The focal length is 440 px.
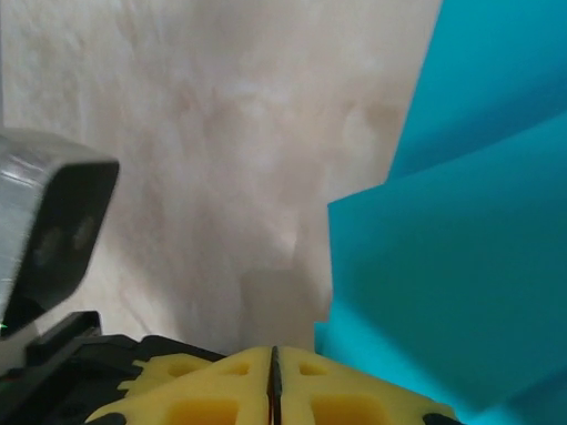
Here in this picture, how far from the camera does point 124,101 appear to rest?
0.215 meters

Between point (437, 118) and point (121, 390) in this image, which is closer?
point (437, 118)

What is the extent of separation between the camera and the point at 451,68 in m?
0.089

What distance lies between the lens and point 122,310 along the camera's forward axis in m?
0.246

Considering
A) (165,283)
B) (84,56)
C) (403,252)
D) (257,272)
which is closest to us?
(403,252)

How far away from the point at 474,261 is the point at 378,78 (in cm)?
4.8

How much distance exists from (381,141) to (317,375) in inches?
2.27

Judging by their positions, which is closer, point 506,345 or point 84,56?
point 506,345

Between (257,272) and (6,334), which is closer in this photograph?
(6,334)

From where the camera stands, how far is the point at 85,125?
10.27 inches

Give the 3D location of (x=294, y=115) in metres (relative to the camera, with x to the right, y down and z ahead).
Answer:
(0.003, -0.028, 0.128)

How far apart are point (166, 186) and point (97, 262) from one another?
0.111m

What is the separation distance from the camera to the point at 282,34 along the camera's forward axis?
128 mm

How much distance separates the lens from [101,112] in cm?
24.0

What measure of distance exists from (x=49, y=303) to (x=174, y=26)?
0.384 ft

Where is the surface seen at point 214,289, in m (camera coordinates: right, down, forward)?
(-0.027, 0.030, 0.171)

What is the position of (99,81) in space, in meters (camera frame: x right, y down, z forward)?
(-0.103, -0.073, 0.238)

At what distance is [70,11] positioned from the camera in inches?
10.31

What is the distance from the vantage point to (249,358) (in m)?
0.082

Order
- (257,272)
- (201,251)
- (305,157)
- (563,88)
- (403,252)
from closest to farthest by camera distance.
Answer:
(563,88)
(403,252)
(305,157)
(257,272)
(201,251)

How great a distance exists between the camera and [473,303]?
0.093 m

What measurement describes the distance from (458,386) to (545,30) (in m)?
0.073
